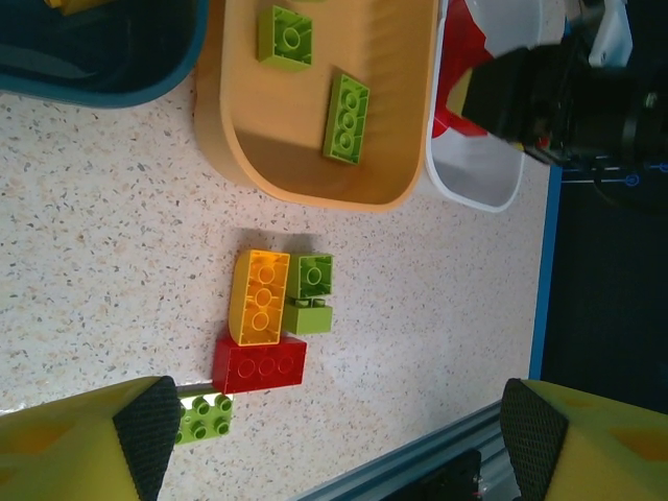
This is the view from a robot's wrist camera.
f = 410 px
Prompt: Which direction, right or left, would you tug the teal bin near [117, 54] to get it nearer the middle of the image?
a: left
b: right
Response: b

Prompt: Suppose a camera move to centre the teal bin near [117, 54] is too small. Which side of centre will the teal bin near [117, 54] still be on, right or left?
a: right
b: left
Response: b

